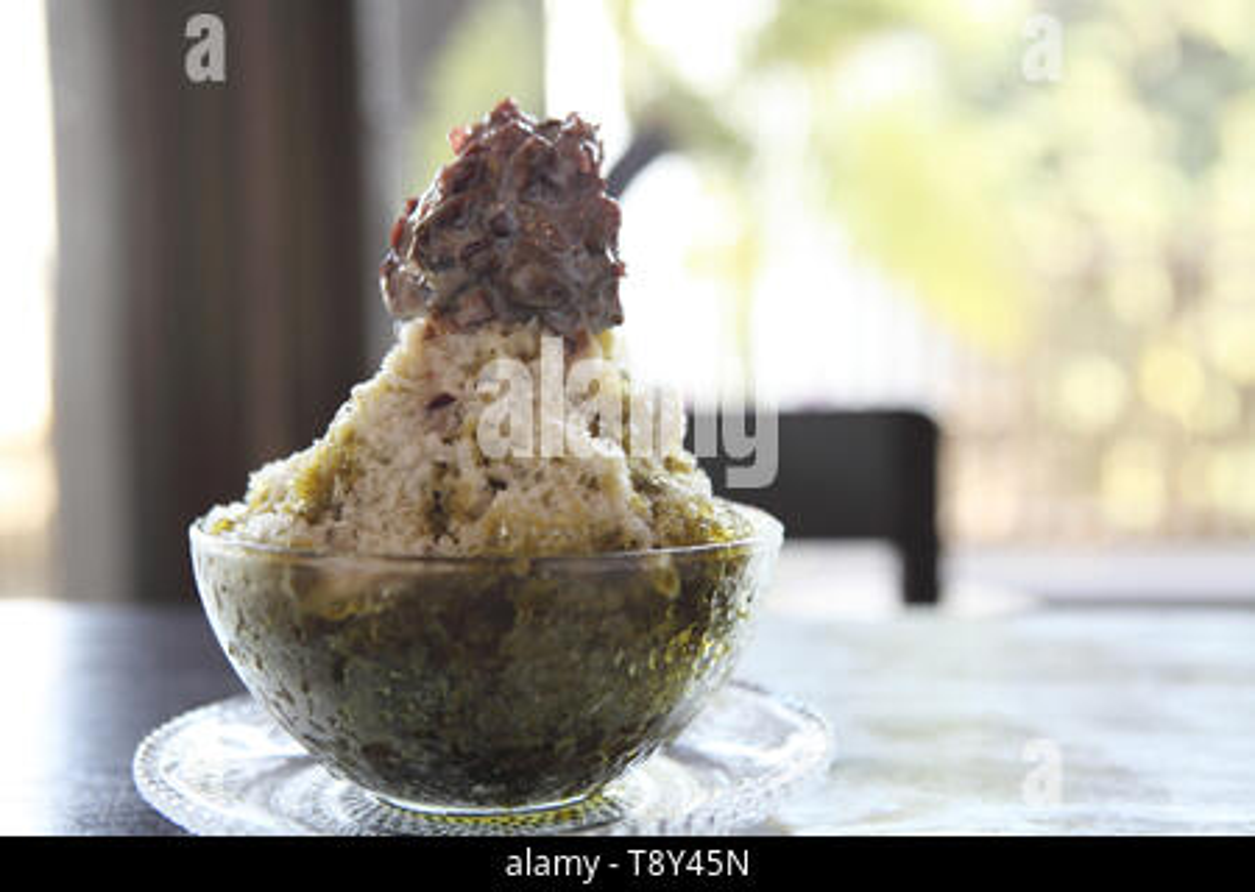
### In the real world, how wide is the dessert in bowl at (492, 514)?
13.3 cm

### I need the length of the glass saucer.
17.0 cm

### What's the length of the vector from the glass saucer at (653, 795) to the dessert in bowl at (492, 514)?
8.8 cm

